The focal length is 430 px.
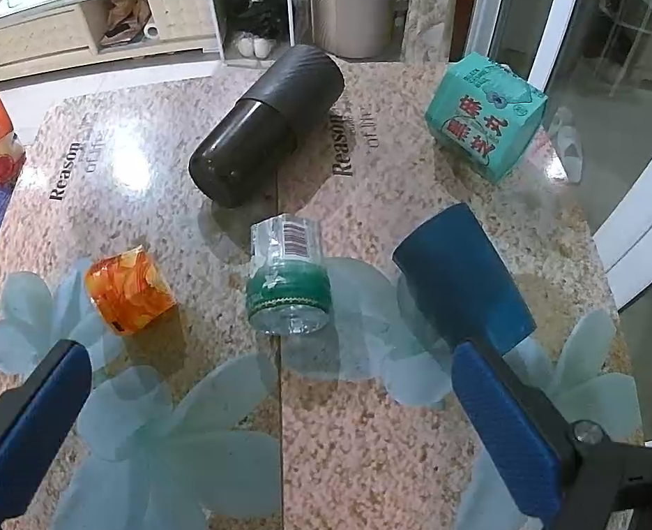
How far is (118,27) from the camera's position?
1.626 metres

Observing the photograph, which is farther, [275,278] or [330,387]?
[330,387]

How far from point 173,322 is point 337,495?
197mm

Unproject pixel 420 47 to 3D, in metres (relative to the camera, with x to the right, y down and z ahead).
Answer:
(0.384, -0.820, 1.474)

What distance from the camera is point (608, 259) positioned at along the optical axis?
0.770 meters

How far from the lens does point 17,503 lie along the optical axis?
6.3 cm

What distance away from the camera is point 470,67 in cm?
36.5

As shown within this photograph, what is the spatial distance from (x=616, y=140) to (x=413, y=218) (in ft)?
5.457

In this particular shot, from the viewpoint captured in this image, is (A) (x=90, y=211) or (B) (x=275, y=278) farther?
(A) (x=90, y=211)

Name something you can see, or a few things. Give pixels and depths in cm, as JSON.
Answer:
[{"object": "green label", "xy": [289, 282], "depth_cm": 30.0}, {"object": "orange jar", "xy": [130, 292], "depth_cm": 29.9}, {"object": "table", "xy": [362, 443], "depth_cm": 30.9}, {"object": "teal tissue pack", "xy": [484, 118], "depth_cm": 35.6}, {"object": "dark blue cup", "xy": [464, 285], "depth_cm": 30.4}, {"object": "black flask", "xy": [265, 128], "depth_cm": 36.9}]

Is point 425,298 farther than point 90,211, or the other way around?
point 90,211

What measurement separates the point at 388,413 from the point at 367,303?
0.310 feet

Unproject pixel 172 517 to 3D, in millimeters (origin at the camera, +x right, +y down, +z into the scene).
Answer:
(-110, 200, 275)

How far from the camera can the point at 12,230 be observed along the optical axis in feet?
1.279

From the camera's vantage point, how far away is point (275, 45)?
165.8 cm

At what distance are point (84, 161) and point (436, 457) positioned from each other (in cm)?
47.7

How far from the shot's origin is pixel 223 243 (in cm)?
38.7

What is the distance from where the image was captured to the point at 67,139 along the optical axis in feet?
1.486
